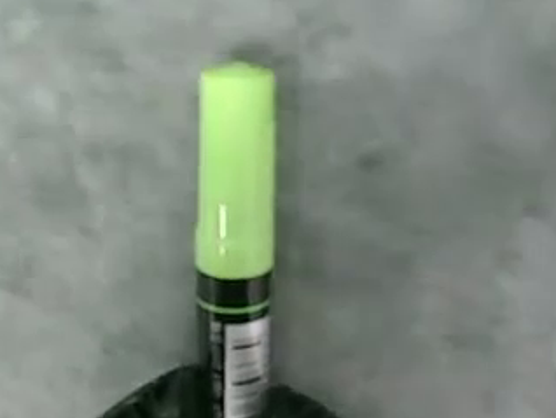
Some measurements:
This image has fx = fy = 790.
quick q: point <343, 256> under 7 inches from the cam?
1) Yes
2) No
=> 1
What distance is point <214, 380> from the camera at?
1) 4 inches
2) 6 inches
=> 1
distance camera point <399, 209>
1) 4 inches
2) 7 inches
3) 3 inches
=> 1
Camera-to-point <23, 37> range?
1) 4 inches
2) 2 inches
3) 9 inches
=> 1
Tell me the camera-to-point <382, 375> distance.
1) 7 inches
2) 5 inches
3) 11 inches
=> 2
